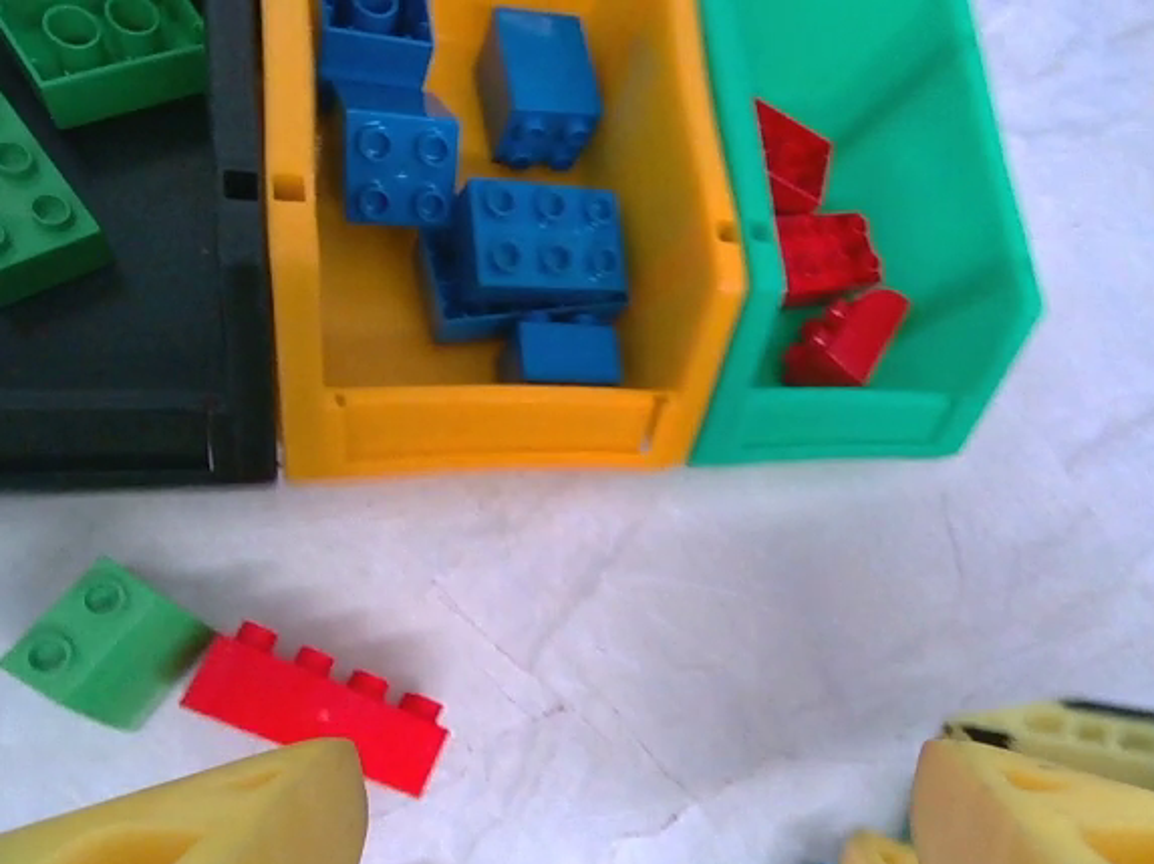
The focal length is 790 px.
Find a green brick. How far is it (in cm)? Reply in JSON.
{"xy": [99, 639], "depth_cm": 18.6}
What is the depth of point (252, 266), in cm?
17.0
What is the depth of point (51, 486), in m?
0.19
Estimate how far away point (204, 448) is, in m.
0.20
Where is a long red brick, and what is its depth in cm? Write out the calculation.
Position in the image: (317, 705)
Edge pixels: (202, 658), (437, 754)
Size in the image = sqrt((437 - 202)**2 + (754 - 658)**2) = 254 px
Physical size ~ 6.3 cm
Distance from the camera = focal length * physical size / size in the image = 790 * 6.3 / 254 = 19.6 cm
